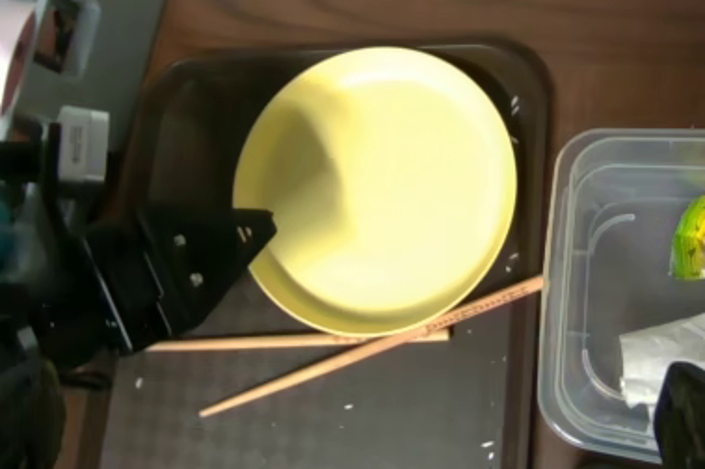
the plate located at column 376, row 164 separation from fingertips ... 30.7 centimetres.
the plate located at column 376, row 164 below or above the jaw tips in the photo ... Above.
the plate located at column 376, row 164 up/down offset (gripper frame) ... 7.7 centimetres down.
